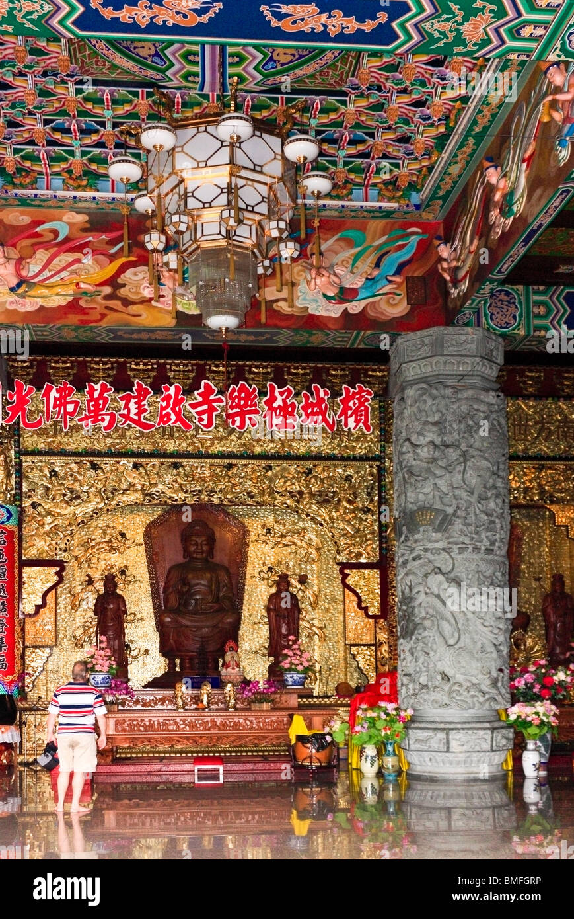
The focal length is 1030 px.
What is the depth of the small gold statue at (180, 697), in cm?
1025.8
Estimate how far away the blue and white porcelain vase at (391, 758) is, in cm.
876.6
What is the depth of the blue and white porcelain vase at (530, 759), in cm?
876.6
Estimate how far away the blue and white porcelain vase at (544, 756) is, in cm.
901.6
